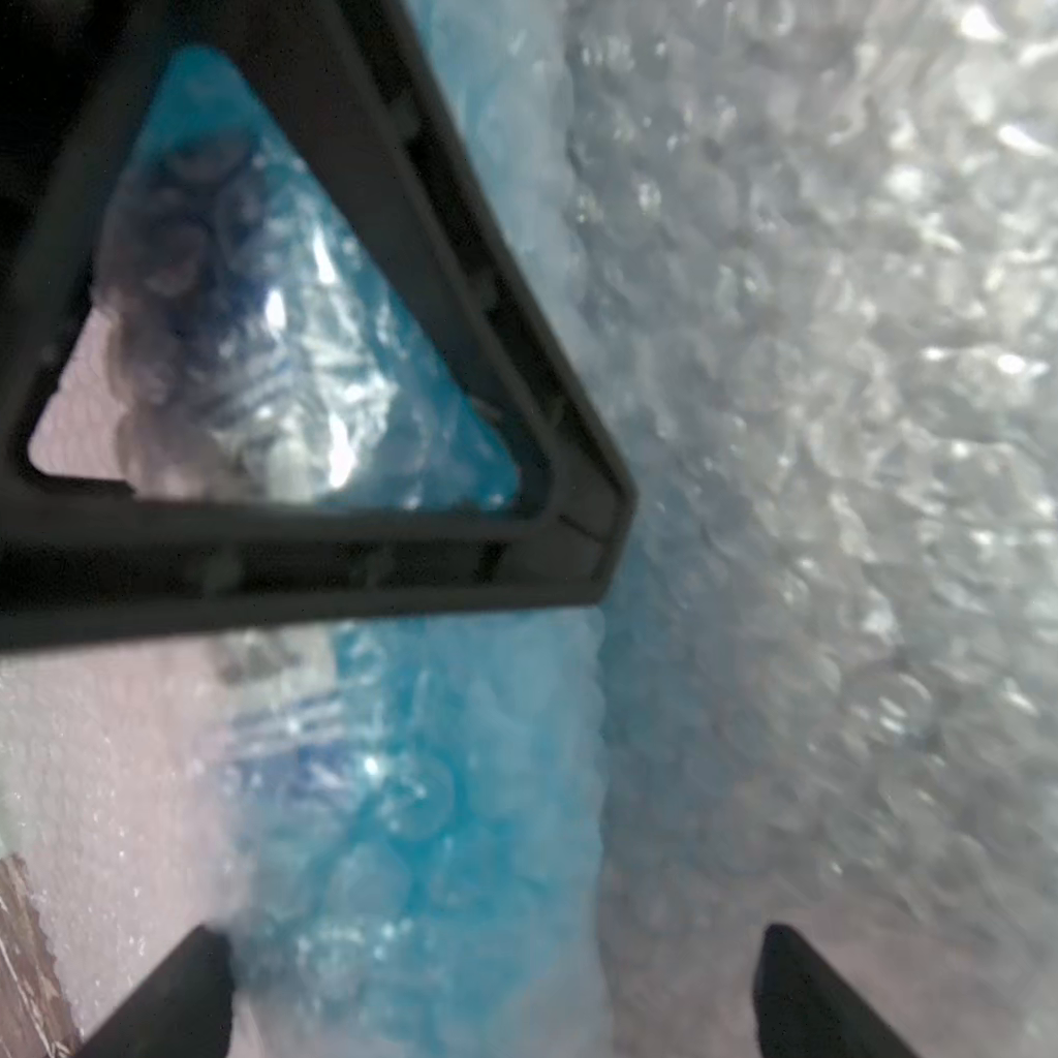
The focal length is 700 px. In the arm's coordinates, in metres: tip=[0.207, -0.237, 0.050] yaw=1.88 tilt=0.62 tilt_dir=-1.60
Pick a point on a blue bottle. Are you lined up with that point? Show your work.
Blue bottle: pixel (412, 829)
Where the gripper would land, going straight down: (491, 960)
Error right in the image ≈ -0.003 m
Error up in the image ≈ 0.025 m
Image right, in the arm's axes = (cos(yaw), sin(yaw)) = (cos(1.88), sin(1.88)) = (-0.304, 0.953)
Image up, in the arm's axes = (-sin(yaw), cos(yaw)) = (-0.953, -0.304)
Move = error right × image right + error up × image up = -0.003 × (-0.304, 0.953) + 0.025 × (-0.953, -0.304) = (-0.023, -0.010) m
Goal = tip + move = (0.207, -0.237) + (-0.023, -0.010) = (0.184, -0.247) m
Length of the move = √((-0.023)² + (-0.010)²) = 0.025 m
Lined up (within 0.02 m)? 0.025 ≥ 0.02, so no
